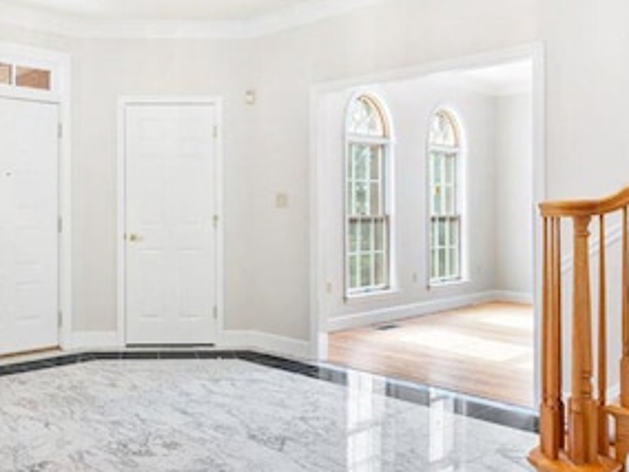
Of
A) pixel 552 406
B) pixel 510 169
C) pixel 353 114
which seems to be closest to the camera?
pixel 552 406

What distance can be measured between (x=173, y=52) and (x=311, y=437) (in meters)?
3.24

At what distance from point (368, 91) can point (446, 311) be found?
2604 mm

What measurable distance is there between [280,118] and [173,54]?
1016 mm

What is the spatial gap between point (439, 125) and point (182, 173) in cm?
403

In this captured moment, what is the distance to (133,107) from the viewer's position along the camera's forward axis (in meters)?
5.09

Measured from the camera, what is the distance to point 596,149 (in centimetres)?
389

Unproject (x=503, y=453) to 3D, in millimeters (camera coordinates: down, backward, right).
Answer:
(1005, -3406, 832)

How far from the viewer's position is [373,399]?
4.16m

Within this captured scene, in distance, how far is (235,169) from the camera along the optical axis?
5.34m

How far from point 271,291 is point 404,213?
2666mm

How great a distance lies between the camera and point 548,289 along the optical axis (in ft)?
8.82

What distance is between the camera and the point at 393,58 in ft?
15.0

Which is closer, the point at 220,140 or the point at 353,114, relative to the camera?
the point at 220,140

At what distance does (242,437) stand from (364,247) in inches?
161

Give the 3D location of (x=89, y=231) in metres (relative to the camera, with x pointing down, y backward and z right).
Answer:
(-0.03, -5.00, -1.79)

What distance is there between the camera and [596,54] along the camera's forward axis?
3857mm

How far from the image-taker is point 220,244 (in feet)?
17.4

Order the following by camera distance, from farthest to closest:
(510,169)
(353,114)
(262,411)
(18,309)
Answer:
(510,169), (353,114), (18,309), (262,411)

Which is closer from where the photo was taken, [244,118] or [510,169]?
[244,118]

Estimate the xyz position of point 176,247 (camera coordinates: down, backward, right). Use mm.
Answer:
(90, -5218, -1128)

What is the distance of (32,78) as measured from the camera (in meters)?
4.67

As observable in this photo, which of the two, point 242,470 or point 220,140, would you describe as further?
point 220,140
